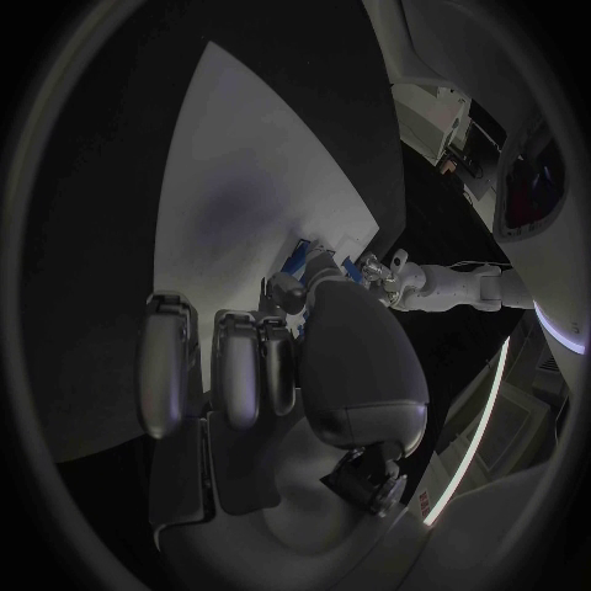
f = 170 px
1. What distance is point <172, 181> from the camera at, in cm? No need to be exact. Spell it out.
Six centimetres
2. please estimate depth for point <385, 148>
Give it in cm. No need to be exact. Spell it out.
Sixteen centimetres
3. Which is nearest the camera out of point <213, 227> and point <217, 128>?
Point <217, 128>
4. whether point <419, 305> is farther from the viewer than point <371, 126>
Reply YES or NO.
YES
5. What's the distance to point <152, 253> from the camera position, in cm? No need to be exact. Spell it out.
Eight centimetres
